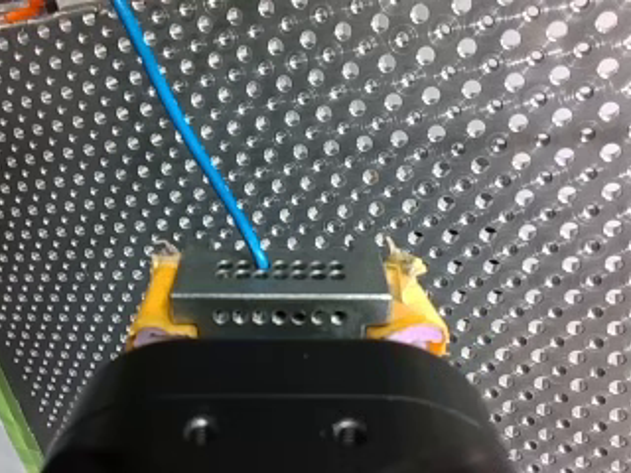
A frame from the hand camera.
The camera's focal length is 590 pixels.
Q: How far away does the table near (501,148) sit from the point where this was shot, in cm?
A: approx. 31.1 cm
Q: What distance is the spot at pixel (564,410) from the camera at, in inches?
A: approx. 14.4 in
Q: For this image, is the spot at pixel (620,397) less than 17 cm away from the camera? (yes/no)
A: no
